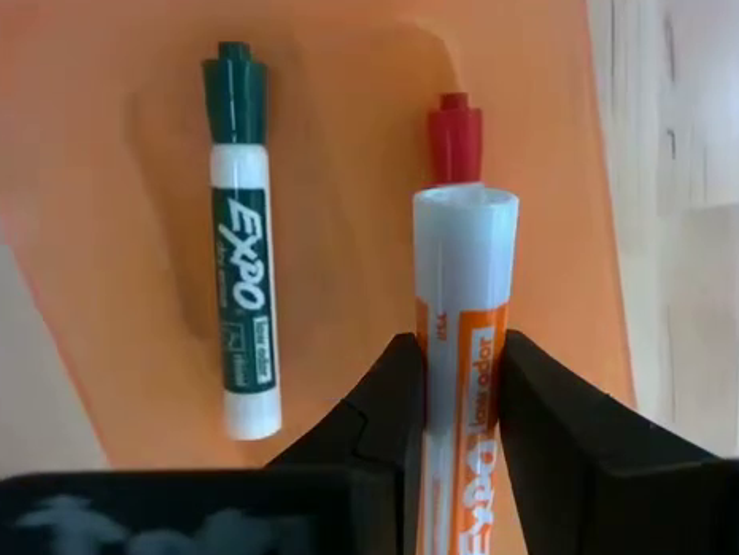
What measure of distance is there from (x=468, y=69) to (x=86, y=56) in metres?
0.117

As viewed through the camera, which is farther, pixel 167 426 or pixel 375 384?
pixel 167 426

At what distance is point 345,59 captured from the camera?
16.7cm

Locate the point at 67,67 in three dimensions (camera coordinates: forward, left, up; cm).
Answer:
(15.7, 8.7, 6.1)

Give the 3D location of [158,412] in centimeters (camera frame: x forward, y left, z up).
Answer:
(18.4, 7.2, -4.6)

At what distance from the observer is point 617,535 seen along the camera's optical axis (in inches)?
2.10

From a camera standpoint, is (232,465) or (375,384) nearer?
(375,384)

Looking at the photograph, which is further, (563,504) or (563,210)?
(563,210)

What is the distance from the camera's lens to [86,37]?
15.6 centimetres

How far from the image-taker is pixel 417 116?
0.571 feet

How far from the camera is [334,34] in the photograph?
0.165 m

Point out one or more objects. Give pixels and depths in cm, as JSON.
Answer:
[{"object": "orange tray", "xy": [340, 86], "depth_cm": 16.9}, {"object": "red-tipped marker", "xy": [456, 143], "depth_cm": 16.4}, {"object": "green-capped marker", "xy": [242, 244], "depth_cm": 15.5}]

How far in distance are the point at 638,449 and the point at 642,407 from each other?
183 mm

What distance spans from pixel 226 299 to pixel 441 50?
4.20 inches

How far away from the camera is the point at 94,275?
17.2 centimetres

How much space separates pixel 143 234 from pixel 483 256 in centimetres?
12.5

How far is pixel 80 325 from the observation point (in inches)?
6.86

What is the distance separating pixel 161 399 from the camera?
0.601 feet
